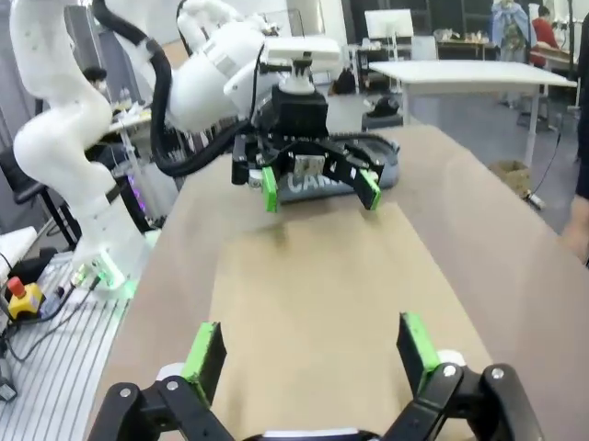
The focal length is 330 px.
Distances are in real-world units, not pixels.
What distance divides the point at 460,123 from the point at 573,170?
1420 mm

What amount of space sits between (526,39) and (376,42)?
2.034 m

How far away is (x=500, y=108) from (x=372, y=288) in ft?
14.719

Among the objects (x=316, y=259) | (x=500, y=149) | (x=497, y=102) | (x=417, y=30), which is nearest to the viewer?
(x=316, y=259)

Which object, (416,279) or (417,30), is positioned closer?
(416,279)

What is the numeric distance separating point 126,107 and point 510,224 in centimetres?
264.2

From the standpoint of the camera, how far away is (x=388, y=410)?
6.17 inches

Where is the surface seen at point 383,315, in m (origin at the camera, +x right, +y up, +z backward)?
(0.062, -0.061, -0.221)

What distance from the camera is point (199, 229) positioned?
523 mm

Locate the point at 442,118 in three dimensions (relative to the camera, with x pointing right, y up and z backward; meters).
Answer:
(1.682, 1.245, -3.396)

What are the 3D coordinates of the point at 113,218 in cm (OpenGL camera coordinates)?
(-36.0, 1.9, -59.4)

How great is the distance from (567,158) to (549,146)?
267mm

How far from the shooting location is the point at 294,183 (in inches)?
20.68

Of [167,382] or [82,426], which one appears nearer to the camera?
[167,382]

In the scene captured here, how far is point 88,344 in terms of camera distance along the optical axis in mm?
517

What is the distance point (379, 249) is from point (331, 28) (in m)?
5.812

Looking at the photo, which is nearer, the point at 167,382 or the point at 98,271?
the point at 167,382

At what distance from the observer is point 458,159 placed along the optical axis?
1.911ft

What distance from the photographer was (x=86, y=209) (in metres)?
0.544

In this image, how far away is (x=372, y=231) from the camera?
306 mm

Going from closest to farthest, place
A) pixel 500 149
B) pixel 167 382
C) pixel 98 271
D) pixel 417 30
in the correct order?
pixel 167 382 < pixel 98 271 < pixel 500 149 < pixel 417 30

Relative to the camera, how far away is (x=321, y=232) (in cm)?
31.8

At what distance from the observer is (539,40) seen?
2.506m
